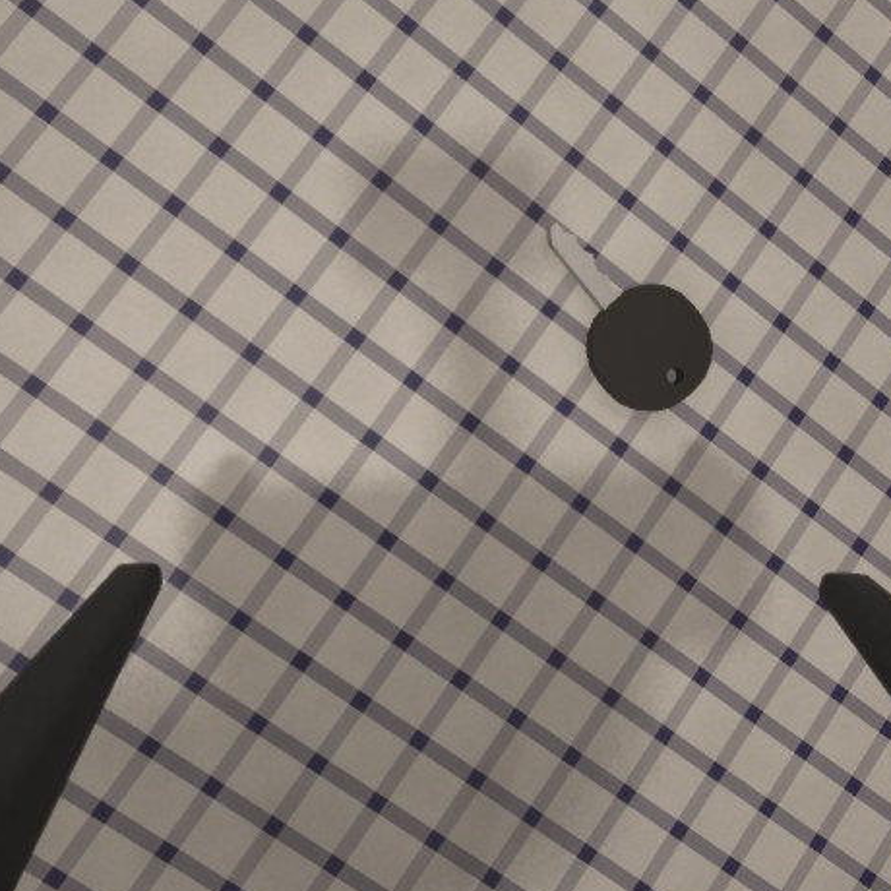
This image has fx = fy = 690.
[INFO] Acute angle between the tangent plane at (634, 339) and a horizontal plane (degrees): 0
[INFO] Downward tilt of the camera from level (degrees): 79
